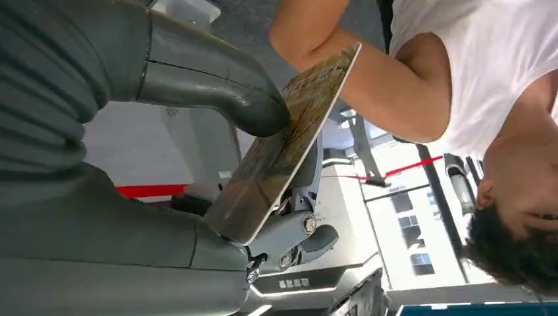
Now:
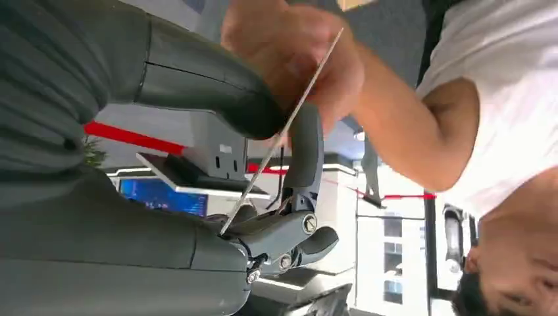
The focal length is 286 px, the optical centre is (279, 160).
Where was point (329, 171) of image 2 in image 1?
[325, 167]
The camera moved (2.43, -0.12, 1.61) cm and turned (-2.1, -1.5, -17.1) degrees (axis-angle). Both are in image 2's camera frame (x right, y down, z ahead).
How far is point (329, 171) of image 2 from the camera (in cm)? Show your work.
In image 1: (325, 167)
Lens distortion: small
With the camera's turn undone = (325, 167) rotated by (2.1, 1.5, 17.1) degrees = (330, 171)
Shift in x = 330 - 329 = 1 px, too small to triangulate
Estimated depth ≈ 556.3 cm
